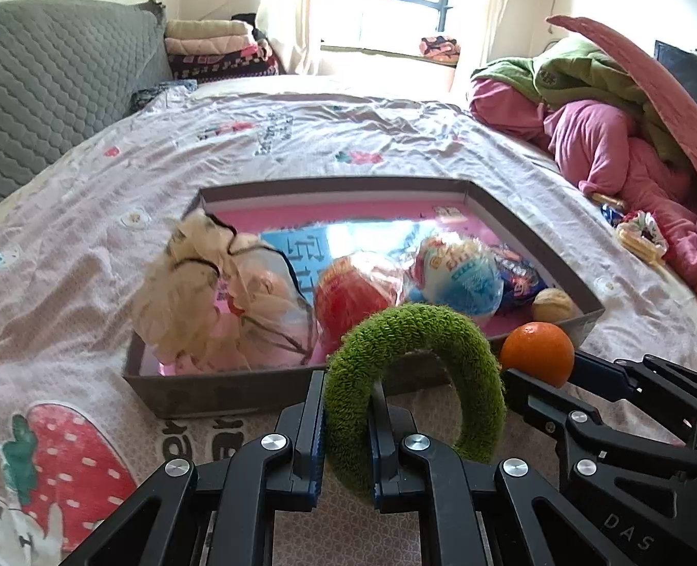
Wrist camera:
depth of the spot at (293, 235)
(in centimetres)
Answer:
27.5 centimetres
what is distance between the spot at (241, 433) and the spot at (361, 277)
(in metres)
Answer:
0.096 metres
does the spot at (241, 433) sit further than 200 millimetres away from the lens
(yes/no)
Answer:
no
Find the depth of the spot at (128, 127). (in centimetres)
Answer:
54.6 centimetres
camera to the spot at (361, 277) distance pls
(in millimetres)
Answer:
147 millimetres
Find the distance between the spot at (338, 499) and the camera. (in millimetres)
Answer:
120 millimetres
